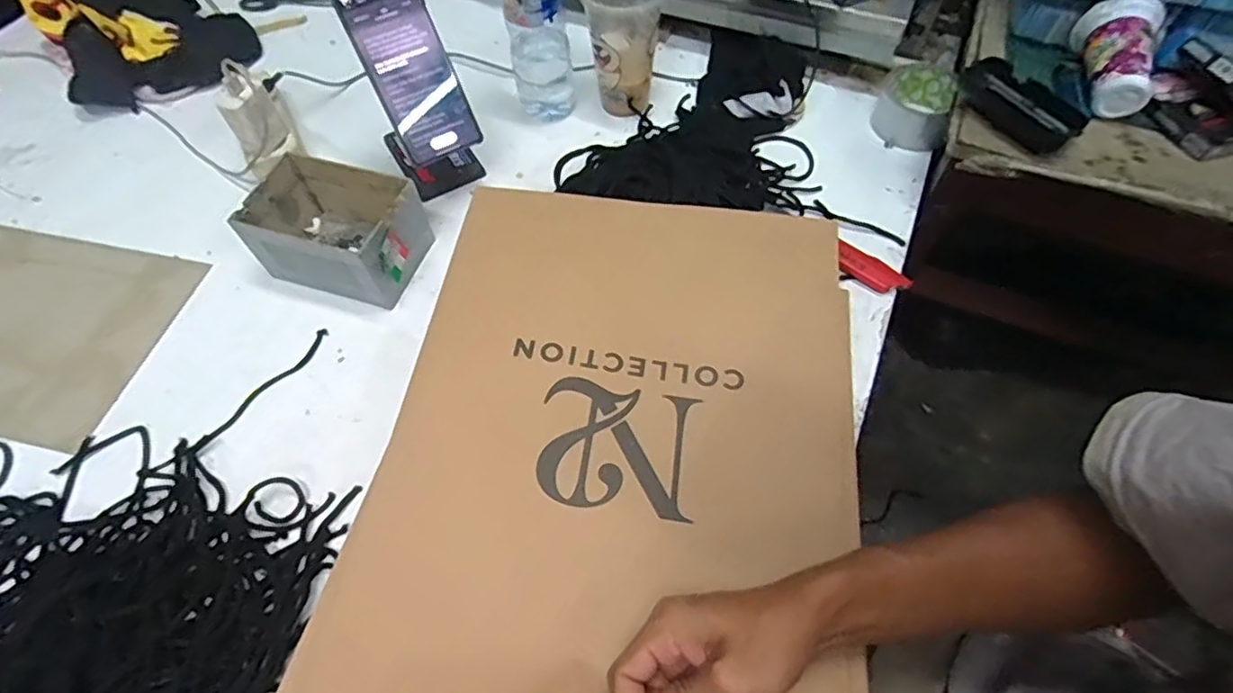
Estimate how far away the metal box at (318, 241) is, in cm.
58.6
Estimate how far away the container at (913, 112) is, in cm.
68.4
